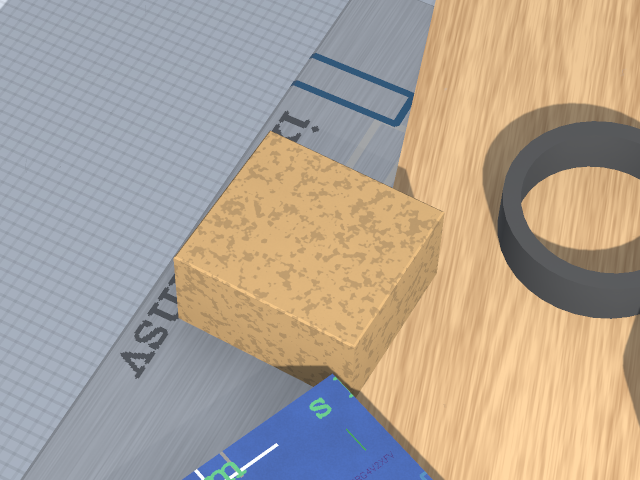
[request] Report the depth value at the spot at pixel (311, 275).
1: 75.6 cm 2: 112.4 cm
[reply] 1: 75.6 cm
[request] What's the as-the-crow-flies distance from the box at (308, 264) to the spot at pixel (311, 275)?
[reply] 0.6 cm
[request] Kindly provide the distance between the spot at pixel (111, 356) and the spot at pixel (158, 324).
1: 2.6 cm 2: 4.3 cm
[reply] 1: 2.6 cm
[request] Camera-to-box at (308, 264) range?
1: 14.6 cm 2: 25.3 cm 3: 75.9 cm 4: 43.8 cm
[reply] 3: 75.9 cm
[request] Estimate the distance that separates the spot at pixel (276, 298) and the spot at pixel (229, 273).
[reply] 2.3 cm
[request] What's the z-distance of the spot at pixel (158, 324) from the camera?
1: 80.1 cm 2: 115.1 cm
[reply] 1: 80.1 cm
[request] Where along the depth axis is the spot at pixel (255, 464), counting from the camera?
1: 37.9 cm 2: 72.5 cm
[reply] 2: 72.5 cm
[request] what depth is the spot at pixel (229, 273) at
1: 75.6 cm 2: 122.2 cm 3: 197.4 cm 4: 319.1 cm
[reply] 1: 75.6 cm
